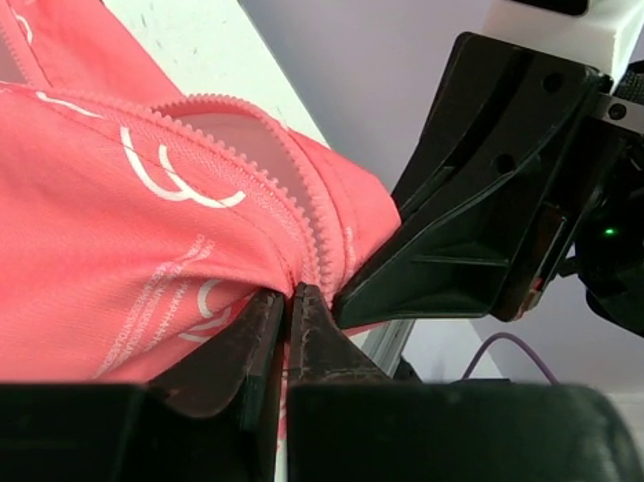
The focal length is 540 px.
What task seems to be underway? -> Handling a zippered fabric item
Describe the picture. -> Black robot grippers are holding a coral-pink fabric item with a partly open zipper and white printed marks above a pale surface.
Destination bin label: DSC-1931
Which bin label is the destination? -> The destination bin label is DSC-1931.
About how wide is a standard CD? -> A standard CD is about 12 centimeters across.
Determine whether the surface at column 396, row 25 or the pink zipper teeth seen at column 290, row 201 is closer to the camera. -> pink zipper teeth seen at column 290, row 201
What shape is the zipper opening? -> It is a curved, narrow loop that tapers to a point.
